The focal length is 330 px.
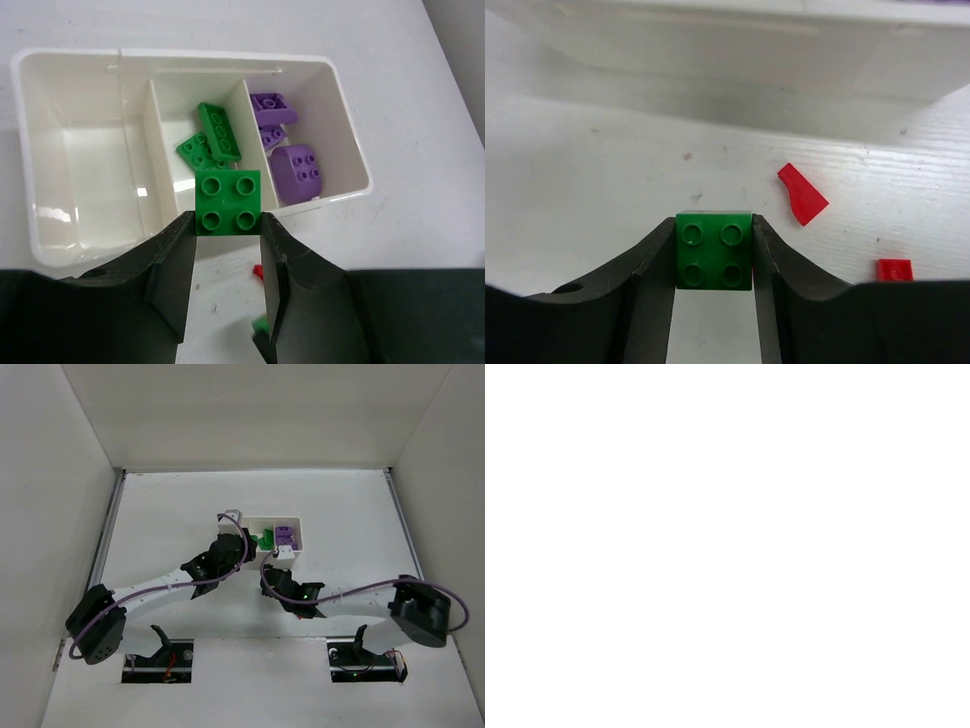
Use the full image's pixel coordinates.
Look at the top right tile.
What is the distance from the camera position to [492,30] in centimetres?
25.6

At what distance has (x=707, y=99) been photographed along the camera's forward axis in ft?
0.707

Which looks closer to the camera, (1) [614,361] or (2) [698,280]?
(1) [614,361]

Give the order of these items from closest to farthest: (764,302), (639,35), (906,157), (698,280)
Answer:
(764,302) → (698,280) → (639,35) → (906,157)

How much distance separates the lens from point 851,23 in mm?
112

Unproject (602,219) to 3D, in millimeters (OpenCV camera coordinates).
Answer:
(-84, 25, 222)

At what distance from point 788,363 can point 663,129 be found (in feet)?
0.581

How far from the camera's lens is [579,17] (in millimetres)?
149

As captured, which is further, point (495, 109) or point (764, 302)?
point (495, 109)

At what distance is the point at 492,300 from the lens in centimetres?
3.6

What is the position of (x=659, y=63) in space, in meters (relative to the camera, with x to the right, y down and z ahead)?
(-0.041, -0.071, 0.198)

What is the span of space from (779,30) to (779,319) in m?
0.105

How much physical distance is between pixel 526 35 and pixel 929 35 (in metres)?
0.268

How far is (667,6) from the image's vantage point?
0.408ft

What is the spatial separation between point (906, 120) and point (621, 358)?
190mm

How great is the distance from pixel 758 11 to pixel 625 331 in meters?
0.107

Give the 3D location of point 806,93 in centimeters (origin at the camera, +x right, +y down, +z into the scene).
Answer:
(4.8, -5.4, 20.3)

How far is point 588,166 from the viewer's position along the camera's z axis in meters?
0.228

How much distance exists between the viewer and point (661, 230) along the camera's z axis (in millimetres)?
124

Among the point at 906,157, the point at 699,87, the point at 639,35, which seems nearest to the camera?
the point at 639,35

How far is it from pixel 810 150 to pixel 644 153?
0.107m

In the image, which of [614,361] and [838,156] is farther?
[838,156]

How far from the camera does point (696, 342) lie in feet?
0.665
